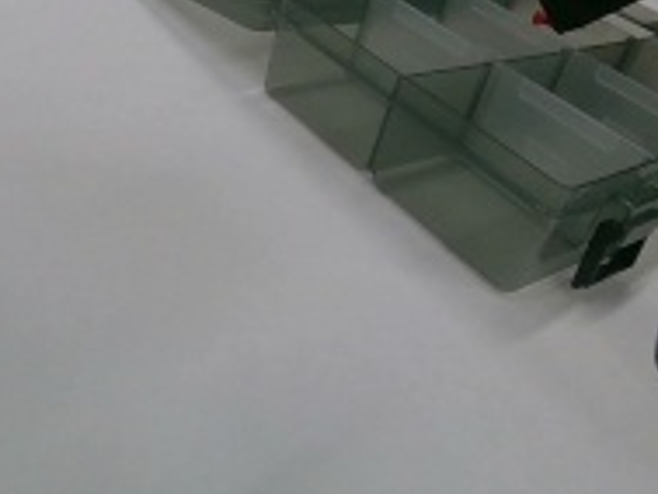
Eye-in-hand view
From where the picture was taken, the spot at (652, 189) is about 9 in away.
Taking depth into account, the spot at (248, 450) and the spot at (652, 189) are 6 in apart.
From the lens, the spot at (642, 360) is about 9 in away.
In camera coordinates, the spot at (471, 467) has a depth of 7 in.
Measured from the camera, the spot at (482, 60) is 10 in away.
